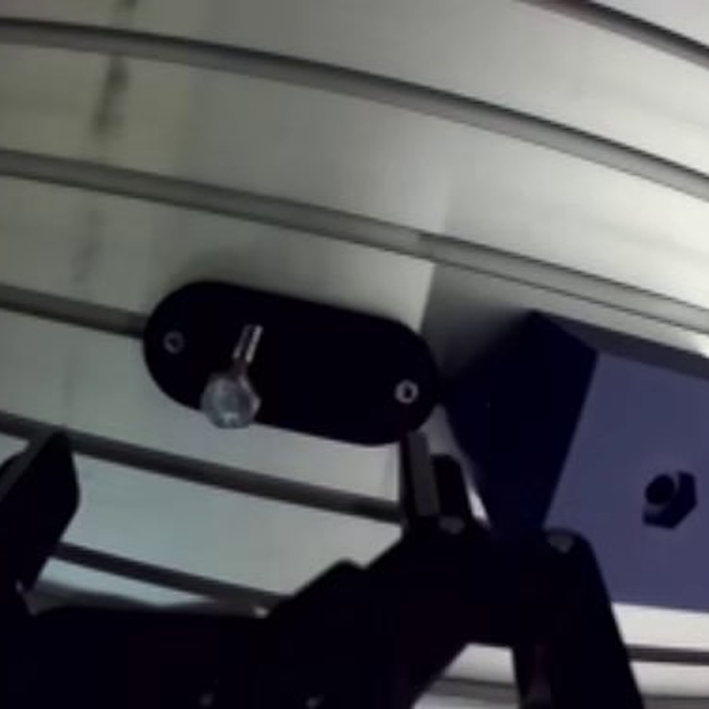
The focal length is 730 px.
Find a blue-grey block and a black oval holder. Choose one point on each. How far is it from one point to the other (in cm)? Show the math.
Blue-grey block: pixel (623, 440), depth ≈ 19.4 cm
Black oval holder: pixel (346, 379), depth ≈ 24.5 cm
Offset in the image plane ≈ 8.1 cm
Depth offset = 24.5 − 19.4 = 5.1 cm
Distance = √(offset in the image plane² + depth offset²) = √(8.1² + 5.1²) = 9.6 cm
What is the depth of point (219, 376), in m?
0.21
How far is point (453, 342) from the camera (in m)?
0.26
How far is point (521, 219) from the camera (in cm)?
24.8
